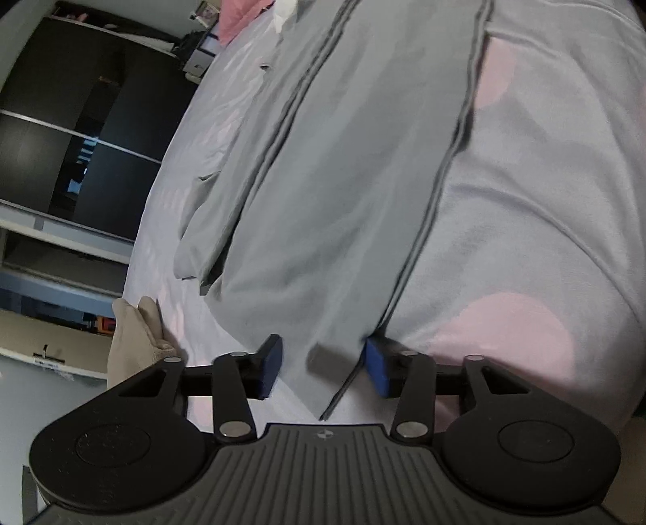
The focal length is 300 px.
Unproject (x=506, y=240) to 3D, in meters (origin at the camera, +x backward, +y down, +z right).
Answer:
(-0.109, -0.012, 0.077)

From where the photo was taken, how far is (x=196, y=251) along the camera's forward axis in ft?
1.069

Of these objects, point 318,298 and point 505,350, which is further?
point 318,298

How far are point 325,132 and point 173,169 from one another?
0.889 m

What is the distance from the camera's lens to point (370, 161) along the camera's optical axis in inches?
6.69

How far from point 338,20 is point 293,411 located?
39.5cm

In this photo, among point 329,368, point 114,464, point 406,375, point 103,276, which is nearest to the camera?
point 114,464

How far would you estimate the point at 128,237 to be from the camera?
2.197 meters

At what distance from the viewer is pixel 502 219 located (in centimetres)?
11.2

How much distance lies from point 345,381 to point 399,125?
150 millimetres

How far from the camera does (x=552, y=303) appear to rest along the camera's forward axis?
0.090 meters

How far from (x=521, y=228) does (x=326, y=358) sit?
116 millimetres

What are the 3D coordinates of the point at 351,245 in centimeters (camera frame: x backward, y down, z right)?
(-16.9, -1.3, 1.6)

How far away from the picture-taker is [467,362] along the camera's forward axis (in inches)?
3.52

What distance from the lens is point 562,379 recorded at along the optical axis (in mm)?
79

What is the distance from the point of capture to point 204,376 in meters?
0.087

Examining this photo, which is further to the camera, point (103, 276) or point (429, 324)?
point (103, 276)

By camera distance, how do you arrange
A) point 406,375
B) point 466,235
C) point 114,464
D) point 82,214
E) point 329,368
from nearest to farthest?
point 114,464 → point 406,375 → point 466,235 → point 329,368 → point 82,214

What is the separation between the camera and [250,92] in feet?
1.487

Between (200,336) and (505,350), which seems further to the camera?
(200,336)

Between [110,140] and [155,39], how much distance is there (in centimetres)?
100.9

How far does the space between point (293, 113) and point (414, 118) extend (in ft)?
0.506

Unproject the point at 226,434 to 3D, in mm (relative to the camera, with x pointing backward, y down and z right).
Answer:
(-57, 37, -22)
